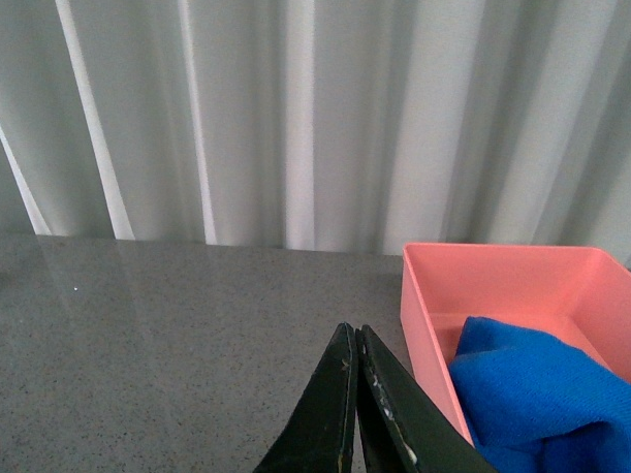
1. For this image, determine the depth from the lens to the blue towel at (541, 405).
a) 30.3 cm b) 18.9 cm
a
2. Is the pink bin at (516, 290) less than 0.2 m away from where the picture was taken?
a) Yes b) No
b
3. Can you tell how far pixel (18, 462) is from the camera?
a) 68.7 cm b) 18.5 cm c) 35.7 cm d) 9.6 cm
c
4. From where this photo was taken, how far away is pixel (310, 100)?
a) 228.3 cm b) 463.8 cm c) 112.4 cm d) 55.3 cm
d
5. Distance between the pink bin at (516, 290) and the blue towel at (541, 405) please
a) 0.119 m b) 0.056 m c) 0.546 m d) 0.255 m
d
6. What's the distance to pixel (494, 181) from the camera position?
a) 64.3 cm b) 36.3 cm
a
